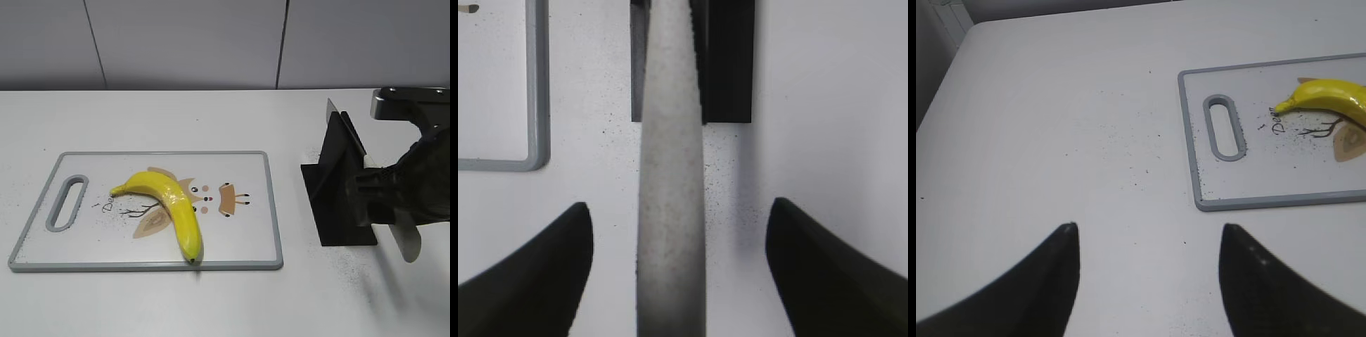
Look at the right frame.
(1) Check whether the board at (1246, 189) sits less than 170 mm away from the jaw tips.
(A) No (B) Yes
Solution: A
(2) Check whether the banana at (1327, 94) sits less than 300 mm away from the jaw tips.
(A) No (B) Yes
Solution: A
